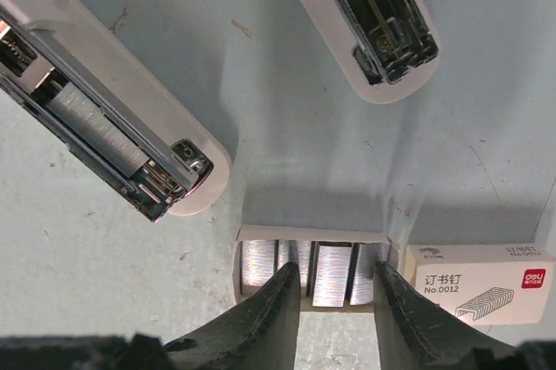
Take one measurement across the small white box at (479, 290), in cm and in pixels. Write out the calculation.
Physical span ≈ 3.1 cm
Edges: (479, 245), (480, 324)
Apparent span = sqrt((480 - 479)^2 + (324 - 245)^2) = 79 px
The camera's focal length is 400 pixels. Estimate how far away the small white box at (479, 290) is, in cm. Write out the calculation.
Depth = focal length * physical span / apparent span = 400 * 3.1 / 79 = 15.7 cm
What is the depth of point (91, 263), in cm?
15.1
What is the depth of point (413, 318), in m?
0.091
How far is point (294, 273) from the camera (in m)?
0.140
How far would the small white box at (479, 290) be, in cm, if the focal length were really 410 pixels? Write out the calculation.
Depth = focal length * physical span / apparent span = 410 * 3.1 / 79 = 16.1 cm
